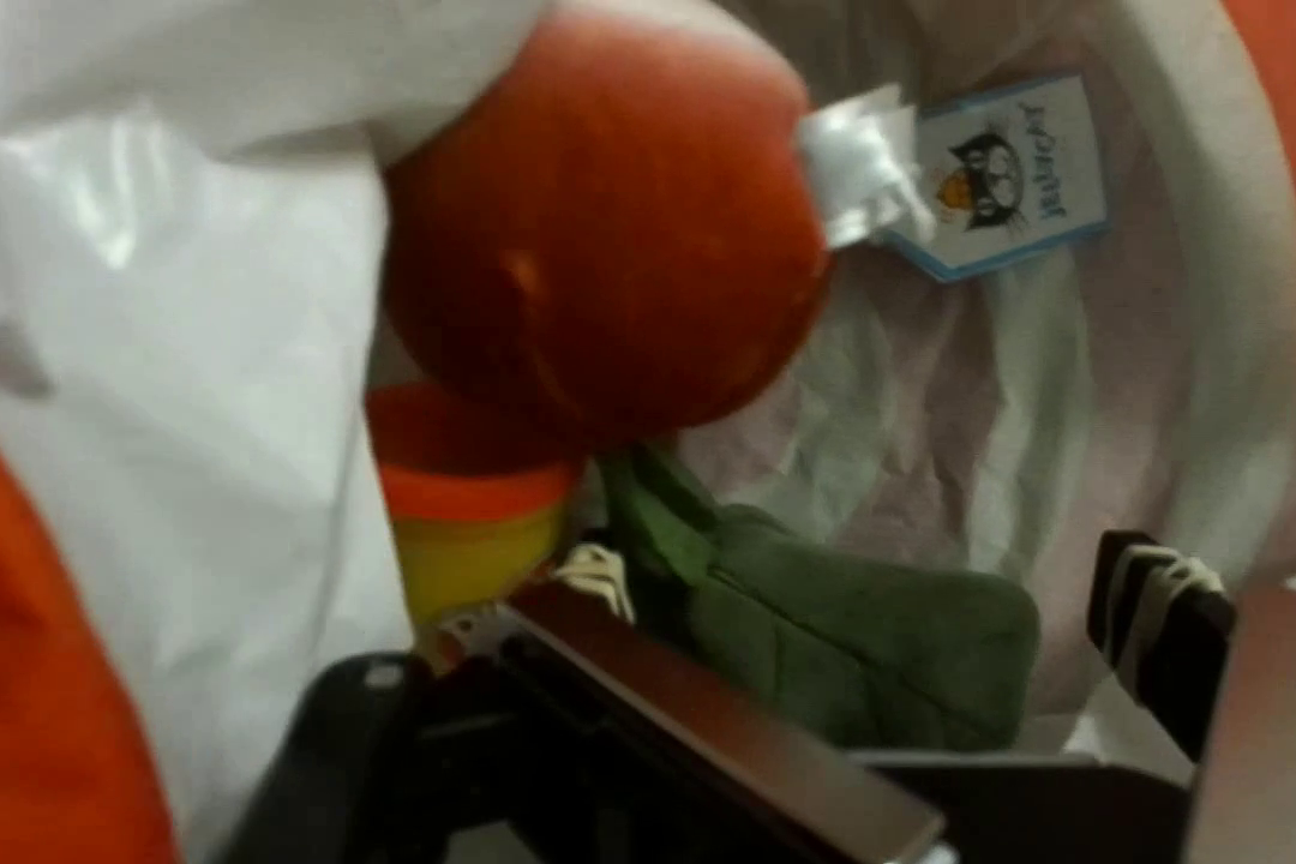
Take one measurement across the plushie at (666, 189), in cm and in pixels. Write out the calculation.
Real span ~ 6.9 cm
Endpoints: (461, 392), (790, 68)
Span in pixels = sqrt((790 - 461)**2 + (392 - 68)**2) = 462 px
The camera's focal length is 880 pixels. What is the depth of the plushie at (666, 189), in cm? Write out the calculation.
Distance = focal length * real span / span in pixels = 880 * 6.9 / 462 = 13.1 cm
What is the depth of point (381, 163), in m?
0.124
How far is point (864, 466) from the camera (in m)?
0.202
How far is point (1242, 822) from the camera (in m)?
0.074
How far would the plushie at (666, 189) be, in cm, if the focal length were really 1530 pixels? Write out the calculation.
Distance = focal length * real span / span in pixels = 1530 * 6.9 / 462 = 22.9 cm
